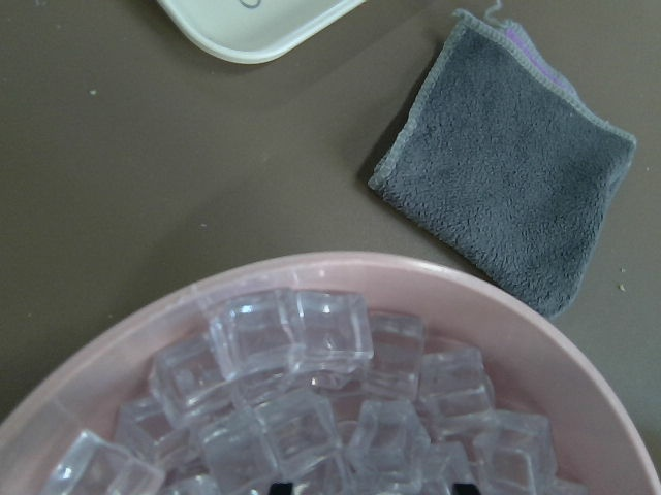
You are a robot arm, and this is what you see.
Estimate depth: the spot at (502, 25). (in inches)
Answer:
Around 10.3 in
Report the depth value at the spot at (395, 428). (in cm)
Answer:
Around 15.8 cm
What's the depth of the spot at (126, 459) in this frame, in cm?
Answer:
Around 13.5 cm
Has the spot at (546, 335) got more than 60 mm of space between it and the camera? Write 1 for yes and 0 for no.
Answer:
1
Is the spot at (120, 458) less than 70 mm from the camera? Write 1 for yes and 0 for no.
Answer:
0
